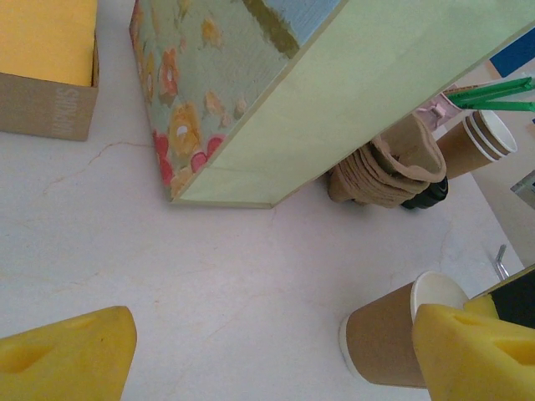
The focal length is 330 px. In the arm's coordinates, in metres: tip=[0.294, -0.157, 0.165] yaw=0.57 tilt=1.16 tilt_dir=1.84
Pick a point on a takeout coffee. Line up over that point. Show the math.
Takeout coffee: pixel (386, 341)
Going straight down, the gripper lands at: (135, 379)
Gap right in the image ≈ 0.166 m
Gap up in the image ≈ 0.030 m
Image right, in the arm's axes = (cos(yaw), sin(yaw)) = (cos(0.57), sin(0.57)) = (0.842, 0.540)
Image up, in the arm's axes = (-sin(yaw), cos(yaw)) = (-0.540, 0.842)
Move = gap right · image right + gap up · image up = 0.166 · (0.842, 0.540) + 0.030 · (-0.540, 0.842) = (0.124, 0.115) m
New position = tip + move = (0.294, -0.157) + (0.124, 0.115) = (0.418, -0.042) m
Distance to move = √(0.124² + 0.115²) = 0.169 m
Lined up already (within 0.02 m)? 0.169 ≥ 0.02, so no
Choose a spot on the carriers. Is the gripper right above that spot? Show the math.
Carriers: pixel (384, 171)
Going straight down, the gripper lands at: (135, 379)
Gap right in the image ≈ 0.176 m
Gap up in the image ≈ 0.183 m
Image right, in the arm's axes = (cos(yaw), sin(yaw)) = (cos(0.57), sin(0.57)) = (0.842, 0.540)
Image up, in the arm's axes = (-sin(yaw), cos(yaw)) = (-0.540, 0.842)
Move = gap right · image right + gap up · image up = 0.176 · (0.842, 0.540) + 0.183 · (-0.540, 0.842) = (0.049, 0.249) m
New position = tip + move = (0.294, -0.157) + (0.049, 0.249) = (0.343, 0.092) m
Distance to move = √(0.049² + 0.249²) = 0.254 m
Lined up (within 0.02 m)? 0.254 ≥ 0.02, so no
